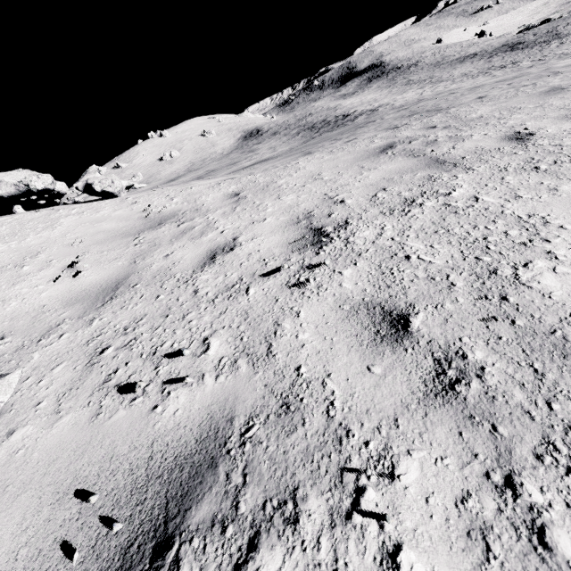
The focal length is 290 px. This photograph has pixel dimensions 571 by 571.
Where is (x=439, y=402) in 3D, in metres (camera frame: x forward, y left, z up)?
(1.14, -0.61, -0.47)

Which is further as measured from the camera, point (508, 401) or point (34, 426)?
point (34, 426)

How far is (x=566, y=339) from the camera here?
1219mm

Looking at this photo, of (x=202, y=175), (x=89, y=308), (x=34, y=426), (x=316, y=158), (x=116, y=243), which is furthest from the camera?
(x=202, y=175)

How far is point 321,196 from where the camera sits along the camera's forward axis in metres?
3.67

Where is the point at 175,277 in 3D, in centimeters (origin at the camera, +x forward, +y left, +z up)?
(281, 108, 8)

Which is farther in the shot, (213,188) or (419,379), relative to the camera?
(213,188)

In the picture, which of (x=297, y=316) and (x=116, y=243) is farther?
(x=116, y=243)

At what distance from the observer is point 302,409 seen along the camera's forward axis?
128cm

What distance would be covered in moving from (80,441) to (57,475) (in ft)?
0.52

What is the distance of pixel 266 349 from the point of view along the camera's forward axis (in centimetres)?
165

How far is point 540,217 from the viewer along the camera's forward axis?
205 centimetres

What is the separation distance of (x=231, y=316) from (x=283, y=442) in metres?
1.01

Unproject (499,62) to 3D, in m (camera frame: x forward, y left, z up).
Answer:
(47.88, -35.83, 37.33)

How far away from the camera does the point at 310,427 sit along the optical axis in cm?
120

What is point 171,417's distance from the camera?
1.43 metres

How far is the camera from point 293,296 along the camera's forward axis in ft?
6.58

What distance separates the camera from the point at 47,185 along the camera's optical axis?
6.20 meters

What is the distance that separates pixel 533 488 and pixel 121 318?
2653 mm

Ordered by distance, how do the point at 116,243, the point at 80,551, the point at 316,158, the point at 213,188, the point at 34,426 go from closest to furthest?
the point at 80,551 < the point at 34,426 < the point at 116,243 < the point at 213,188 < the point at 316,158

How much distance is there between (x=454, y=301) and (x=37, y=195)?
844 cm

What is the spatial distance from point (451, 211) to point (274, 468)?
2403mm

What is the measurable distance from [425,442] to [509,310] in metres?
0.85
